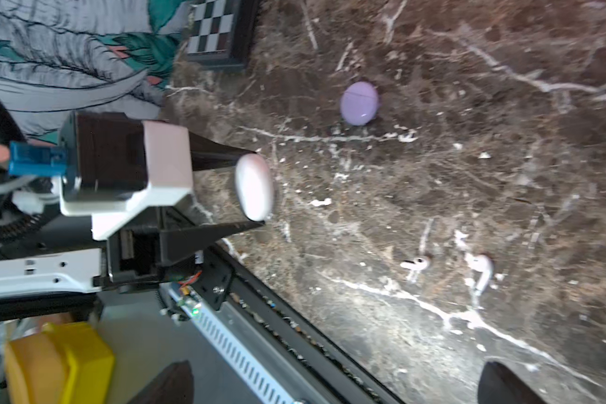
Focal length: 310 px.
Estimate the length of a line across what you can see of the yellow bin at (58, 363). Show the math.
Real size ≈ 20.6 cm
Edges: (11, 403), (108, 384)
Apparent size = √((108 − 11)² + (403 − 384)²) = 99 px
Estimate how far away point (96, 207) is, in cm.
13.9
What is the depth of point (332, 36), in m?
0.44
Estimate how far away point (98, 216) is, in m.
0.17
